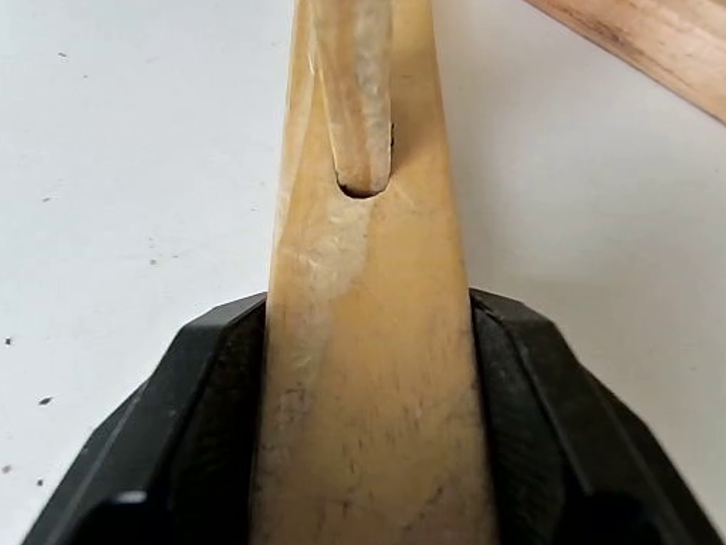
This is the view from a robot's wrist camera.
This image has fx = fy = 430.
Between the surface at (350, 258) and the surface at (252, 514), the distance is 5 centimetres.
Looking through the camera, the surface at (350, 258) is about 8 centimetres away.
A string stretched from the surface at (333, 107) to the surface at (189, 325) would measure 4 centimetres.
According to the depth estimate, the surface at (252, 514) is 7 centimetres from the camera.
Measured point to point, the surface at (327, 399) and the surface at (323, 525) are 2 centimetres apart.
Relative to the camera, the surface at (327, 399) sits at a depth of 7 centimetres.
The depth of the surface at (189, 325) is 7 centimetres.
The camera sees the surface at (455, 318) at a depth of 8 centimetres.
